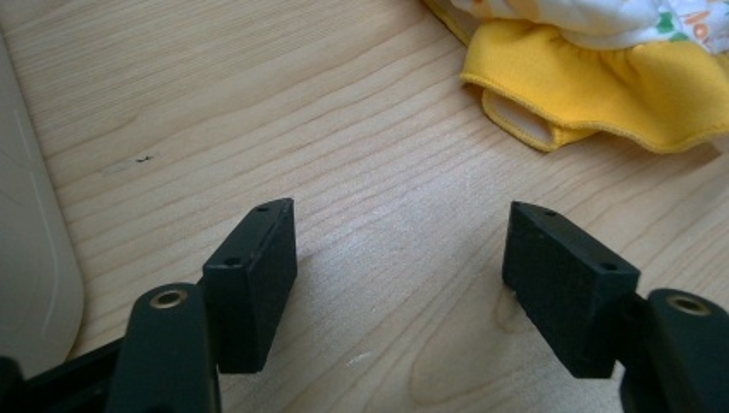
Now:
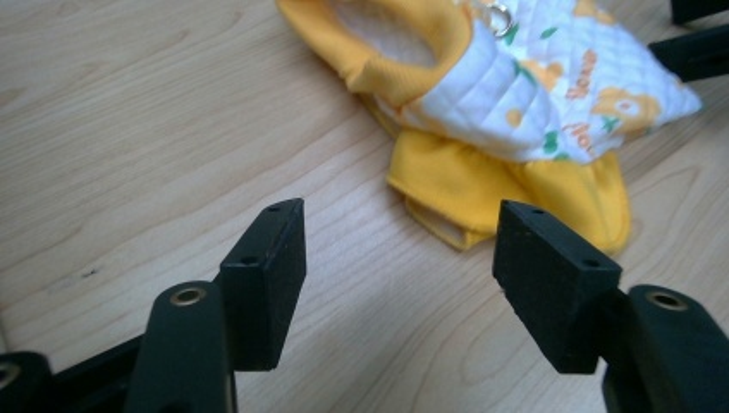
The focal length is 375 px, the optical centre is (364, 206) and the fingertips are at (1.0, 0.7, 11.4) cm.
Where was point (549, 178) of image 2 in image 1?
[664, 57]
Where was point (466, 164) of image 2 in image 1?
[556, 56]
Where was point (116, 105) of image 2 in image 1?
[170, 8]
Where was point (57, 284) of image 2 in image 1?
[112, 167]
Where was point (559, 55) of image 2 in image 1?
out of view
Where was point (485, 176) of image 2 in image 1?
[577, 71]
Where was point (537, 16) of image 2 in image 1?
out of view
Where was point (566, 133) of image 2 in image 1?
[680, 20]
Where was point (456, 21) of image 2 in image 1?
out of view
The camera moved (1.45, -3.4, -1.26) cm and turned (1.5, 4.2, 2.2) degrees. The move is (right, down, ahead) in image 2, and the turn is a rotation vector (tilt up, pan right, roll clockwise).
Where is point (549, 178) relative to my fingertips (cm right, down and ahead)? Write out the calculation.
Match in image 1: (664, 57)
Lens distortion: small
Corrected for the turn = (664, 57) rotated by (-1.5, -4.2, -2.2) degrees = (613, 66)
Disparity in y = 66 - 178 = -112 px
Pixels from centre = 66 - 206 = -140 px
Depth = (focal length * move down - pixels from centre * move ahead) / disparity = (375 * (-3.4) - (-140) * (-1.26)) / (-112) = (-1275 - 176.4) / (-112) = -1451.4 / (-112) = 13.0 cm
Right of the camera = (x - centre x) * depth / focal length = (549 - 364) * 13.0 / 375 = 6.4 cm
Down from the camera = (y - centre y) * depth / focal length = (178 - 206) * 13.0 / 375 = -1.0 cm
From the fingertips = (right, down, depth) - fingertips = (6.4, -1.0, 13.0) - (1.0, 0.7, 11.4) = (5.4, -1.7, 1.6) cm
Between the fingers? no
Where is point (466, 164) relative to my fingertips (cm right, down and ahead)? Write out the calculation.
Match in image 1: (556, 56)
Lens distortion: small
Corrected for the turn = (556, 56) rotated by (-1.5, -4.2, -2.2) degrees = (515, 66)
Disparity in y = 66 - 164 = -98 px
Pixels from centre = 66 - 206 = -140 px
Depth = (focal length * move down - pixels from centre * move ahead) / disparity = (375 * (-3.4) - (-140) * (-1.26)) / (-98) = (-1275 - 176.4) / (-98) = -1451.4 / (-98) = 14.8 cm
Right of the camera = (x - centre x) * depth / focal length = (466 - 364) * 14.8 / 375 = 4.0 cm
Down from the camera = (y - centre y) * depth / focal length = (164 - 206) * 14.8 / 375 = -1.7 cm
From the fingertips = (right, down, depth) - fingertips = (4.0, -1.7, 14.8) - (1.0, 0.7, 11.4) = (3.0, -2.4, 3.4) cm
Between the fingers? no
